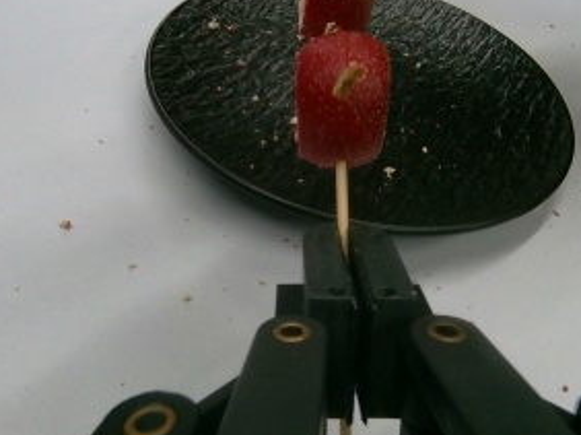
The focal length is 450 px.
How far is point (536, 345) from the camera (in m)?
0.163
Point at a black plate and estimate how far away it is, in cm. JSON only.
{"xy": [474, 161], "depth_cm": 20.3}
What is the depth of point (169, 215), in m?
0.177
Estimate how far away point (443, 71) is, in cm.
25.3
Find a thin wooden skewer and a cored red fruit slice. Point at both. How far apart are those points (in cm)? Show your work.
Thin wooden skewer: pixel (340, 198), depth ≈ 10.0 cm
Cored red fruit slice: pixel (343, 62), depth ≈ 9.2 cm
Offset in the image plane ≈ 2.7 cm
Depth offset = 10.0 − 9.2 = 0.8 cm
Straight-line distance = √(offset in the image plane² + depth offset²) = √(2.7² + 0.8²) = 2.8 cm
